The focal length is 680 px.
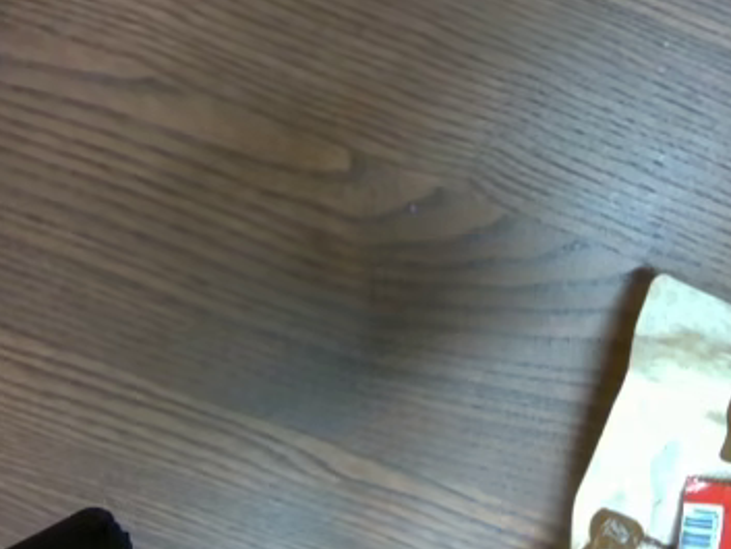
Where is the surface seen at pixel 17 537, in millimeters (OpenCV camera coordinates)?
(-159, 122, 332)

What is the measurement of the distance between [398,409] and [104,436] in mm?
132

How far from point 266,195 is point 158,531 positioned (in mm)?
163

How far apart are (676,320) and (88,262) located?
0.24 m

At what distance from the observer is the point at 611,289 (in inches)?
10.64

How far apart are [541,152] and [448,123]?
3.9cm

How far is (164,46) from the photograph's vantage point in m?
0.28

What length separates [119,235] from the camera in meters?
0.30

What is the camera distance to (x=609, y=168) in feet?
0.86

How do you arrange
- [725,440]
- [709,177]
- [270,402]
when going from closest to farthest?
[725,440]
[709,177]
[270,402]

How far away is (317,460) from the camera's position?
0.30 m

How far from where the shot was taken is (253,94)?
0.920 feet

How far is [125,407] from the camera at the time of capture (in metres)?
0.31

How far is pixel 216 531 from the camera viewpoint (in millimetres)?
316

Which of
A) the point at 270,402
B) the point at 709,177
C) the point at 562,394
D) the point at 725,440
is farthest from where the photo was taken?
the point at 270,402

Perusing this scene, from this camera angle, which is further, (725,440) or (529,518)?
(529,518)

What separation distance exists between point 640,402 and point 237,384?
17.0cm

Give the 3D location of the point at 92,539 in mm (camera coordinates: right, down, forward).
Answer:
(-35, 35, 92)

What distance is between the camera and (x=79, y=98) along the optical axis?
0.29 meters

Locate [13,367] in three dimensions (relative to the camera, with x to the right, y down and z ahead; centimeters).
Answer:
(-15.1, 4.1, 31.7)

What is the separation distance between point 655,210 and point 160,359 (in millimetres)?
219

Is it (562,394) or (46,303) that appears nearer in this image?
(562,394)

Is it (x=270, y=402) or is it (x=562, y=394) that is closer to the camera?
(x=562, y=394)
